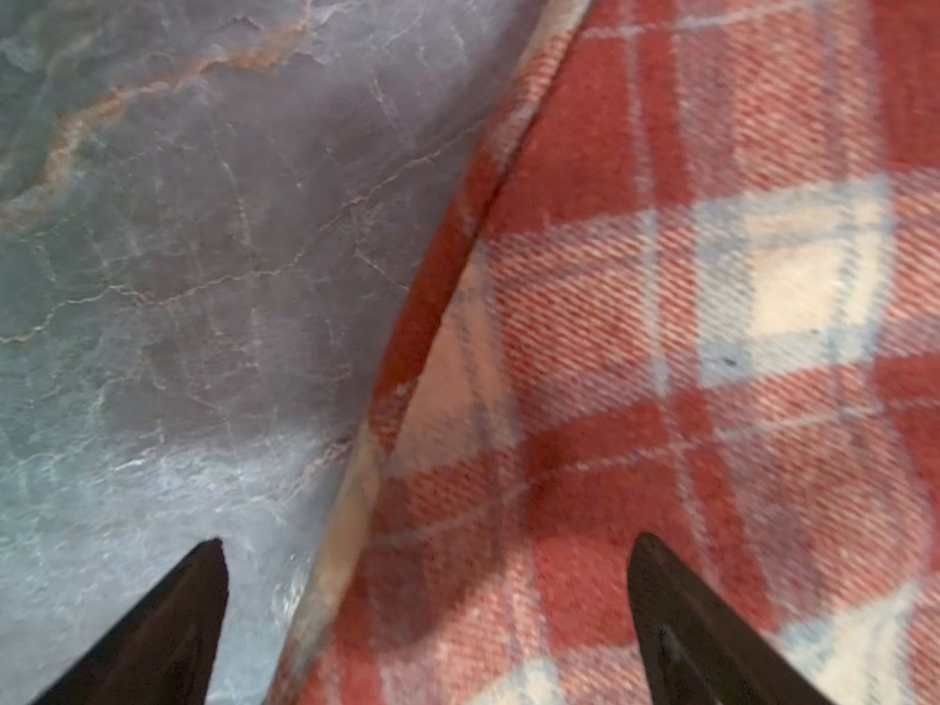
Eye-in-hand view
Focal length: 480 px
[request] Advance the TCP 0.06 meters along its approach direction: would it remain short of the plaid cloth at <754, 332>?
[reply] nope
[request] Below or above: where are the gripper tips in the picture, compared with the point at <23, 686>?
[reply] above
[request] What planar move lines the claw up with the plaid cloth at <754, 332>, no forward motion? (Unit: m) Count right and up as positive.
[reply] [0.078, 0.029]
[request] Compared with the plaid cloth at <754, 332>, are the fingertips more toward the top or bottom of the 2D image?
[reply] bottom
